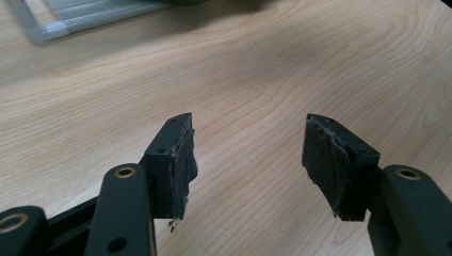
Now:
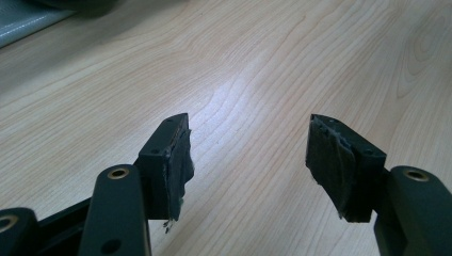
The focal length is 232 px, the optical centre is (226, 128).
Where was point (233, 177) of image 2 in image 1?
[275, 157]
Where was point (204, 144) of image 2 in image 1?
[254, 126]
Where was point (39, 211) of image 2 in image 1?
[124, 145]
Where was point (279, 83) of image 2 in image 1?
[320, 93]
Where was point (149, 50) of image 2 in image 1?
[218, 46]
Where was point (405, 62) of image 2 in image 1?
[434, 99]
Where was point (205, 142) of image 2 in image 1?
[255, 125]
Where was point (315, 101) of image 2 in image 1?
[346, 116]
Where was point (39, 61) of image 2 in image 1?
[136, 37]
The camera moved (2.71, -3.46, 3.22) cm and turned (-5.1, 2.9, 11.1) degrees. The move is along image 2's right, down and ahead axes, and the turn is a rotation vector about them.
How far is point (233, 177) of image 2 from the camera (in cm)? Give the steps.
Match in image 1: (275, 157)
Lens distortion: small
Corrected for the turn = (275, 157) rotated by (5.1, -2.9, -11.1) degrees = (265, 127)
Disparity in y = 127 - 177 = -50 px
Pixels from centre = 127 - 128 = -1 px
Depth = (focal length · move down - pixels from centre · move ahead) / disparity = (232 · (-3.46) - (-1) · 3.22) / (-50) = (-802.72 - (-3.22)) / (-50) = -799.5 / (-50) = 16.0 cm
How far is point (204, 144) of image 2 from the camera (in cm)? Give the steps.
Match in image 1: (254, 126)
Lens distortion: small
Corrected for the turn = (254, 126) rotated by (5.1, -2.9, -11.1) degrees = (239, 101)
Disparity in y = 101 - 144 = -43 px
Pixels from centre = 101 - 128 = -27 px
Depth = (focal length · move down - pixels from centre · move ahead) / disparity = (232 · (-3.46) - (-27) · 3.22) / (-43) = (-802.72 - (-86.94)) / (-43) = -715.78 / (-43) = 16.6 cm
